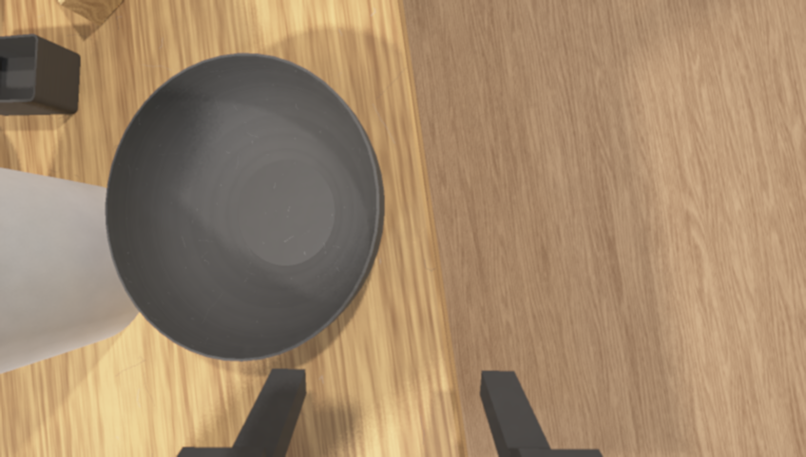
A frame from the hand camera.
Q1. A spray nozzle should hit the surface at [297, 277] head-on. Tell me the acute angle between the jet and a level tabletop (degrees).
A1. 62°.

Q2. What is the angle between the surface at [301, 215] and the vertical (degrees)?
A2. 90°.

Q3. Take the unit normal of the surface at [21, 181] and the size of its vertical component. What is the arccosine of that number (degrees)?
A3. 87°.

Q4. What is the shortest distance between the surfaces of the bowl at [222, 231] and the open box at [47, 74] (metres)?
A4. 0.117 m.

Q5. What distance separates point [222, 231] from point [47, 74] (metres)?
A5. 0.177 m.

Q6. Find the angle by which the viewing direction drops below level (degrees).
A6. 78°.

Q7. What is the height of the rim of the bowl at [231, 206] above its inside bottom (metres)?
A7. 0.058 m.

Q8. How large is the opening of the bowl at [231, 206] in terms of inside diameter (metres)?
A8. 0.162 m.

